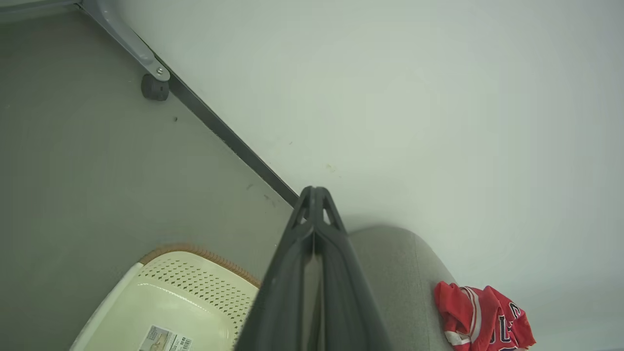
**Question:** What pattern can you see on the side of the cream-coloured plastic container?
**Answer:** It has rows of small holes.

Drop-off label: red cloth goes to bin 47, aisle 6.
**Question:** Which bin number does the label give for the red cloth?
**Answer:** The label says the red cloth goes to bin 47.

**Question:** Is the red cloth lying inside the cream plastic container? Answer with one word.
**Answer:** No

**Question:** Check which of the point at (x=324, y=162) and the basket located at (x=185, y=293) is farther from the camera. Use a full sentence.
**Answer:** Looking at the point at (x=324, y=162) and the basket located at (x=185, y=293), the one further back is the point at (x=324, y=162).

**Question:** Depth order question: does the point at (x=55, y=142) come after the point at (x=198, y=36) going away from the camera? (yes/no)
**Answer:** no

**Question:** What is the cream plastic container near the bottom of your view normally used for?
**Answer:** Holding laundry or other household items.

**Question:** Give me the direct distance from the point at (x=310, y=81) to the basket located at (x=185, y=293). A rough figure will do. Use a full sentence.
**Answer:** A straight line from the point at (x=310, y=81) to the basket located at (x=185, y=293) would be 46 centimetres long.

**Question:** Can you tell how far the point at (x=399, y=162) is from the camera? A rough figure will do. Use a full sentence.
**Answer:** The distance from the camera to the point at (x=399, y=162) is 60 centimetres.

